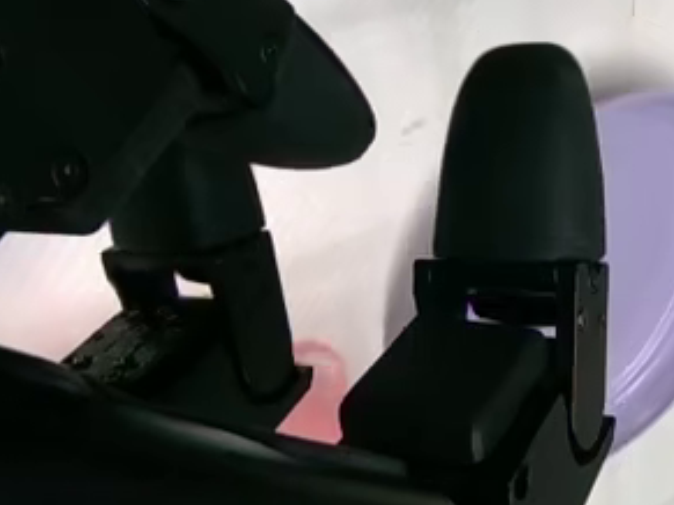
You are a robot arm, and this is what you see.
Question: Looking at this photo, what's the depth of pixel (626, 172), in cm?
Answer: approximately 39.7 cm

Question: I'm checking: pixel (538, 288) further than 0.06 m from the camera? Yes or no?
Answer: yes

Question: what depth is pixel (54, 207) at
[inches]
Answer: approximately 3.2 in

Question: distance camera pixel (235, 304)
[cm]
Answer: approximately 12.3 cm

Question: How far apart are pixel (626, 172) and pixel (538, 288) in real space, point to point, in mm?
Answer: approximately 292 mm

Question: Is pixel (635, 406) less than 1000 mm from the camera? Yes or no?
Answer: yes

